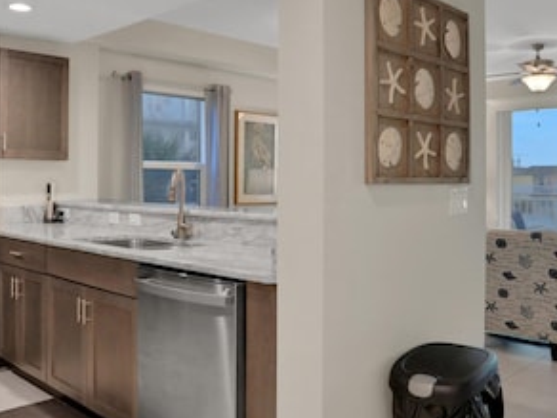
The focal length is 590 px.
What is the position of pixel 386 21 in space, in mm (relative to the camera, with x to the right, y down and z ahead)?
(400, -707, 2204)

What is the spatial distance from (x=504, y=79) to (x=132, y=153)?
5047mm

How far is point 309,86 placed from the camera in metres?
2.00

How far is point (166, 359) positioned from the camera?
2.53 meters

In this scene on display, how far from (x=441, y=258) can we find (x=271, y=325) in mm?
895

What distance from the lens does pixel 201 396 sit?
2.39 metres

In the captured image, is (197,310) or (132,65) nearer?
(197,310)

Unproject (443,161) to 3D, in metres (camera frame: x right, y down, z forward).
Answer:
(0.70, -0.21, 2.56)

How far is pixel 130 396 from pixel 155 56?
338 cm

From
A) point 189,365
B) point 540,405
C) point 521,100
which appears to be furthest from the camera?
point 521,100

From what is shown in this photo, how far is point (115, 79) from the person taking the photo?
5.04 meters

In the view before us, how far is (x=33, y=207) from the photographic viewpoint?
4.56 meters

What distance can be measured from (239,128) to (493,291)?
2.91 metres

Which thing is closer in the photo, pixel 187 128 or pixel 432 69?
pixel 432 69

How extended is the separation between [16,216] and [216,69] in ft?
8.06

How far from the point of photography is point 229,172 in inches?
235

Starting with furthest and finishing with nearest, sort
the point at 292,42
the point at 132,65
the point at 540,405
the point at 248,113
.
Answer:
1. the point at 248,113
2. the point at 132,65
3. the point at 540,405
4. the point at 292,42

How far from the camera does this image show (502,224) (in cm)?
862

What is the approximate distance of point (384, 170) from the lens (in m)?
2.21

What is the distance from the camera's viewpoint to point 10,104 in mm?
4309

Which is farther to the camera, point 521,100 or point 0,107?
point 521,100

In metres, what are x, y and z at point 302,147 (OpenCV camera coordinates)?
(0.08, -0.21, 2.03)

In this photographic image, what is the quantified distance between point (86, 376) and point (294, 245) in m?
1.66
